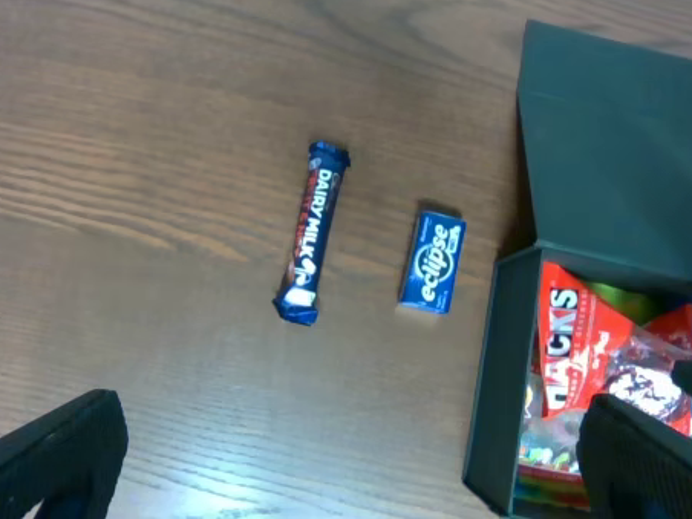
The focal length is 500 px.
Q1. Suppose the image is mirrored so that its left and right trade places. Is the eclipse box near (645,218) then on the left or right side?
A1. left

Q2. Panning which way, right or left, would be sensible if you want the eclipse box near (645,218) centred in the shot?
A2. right

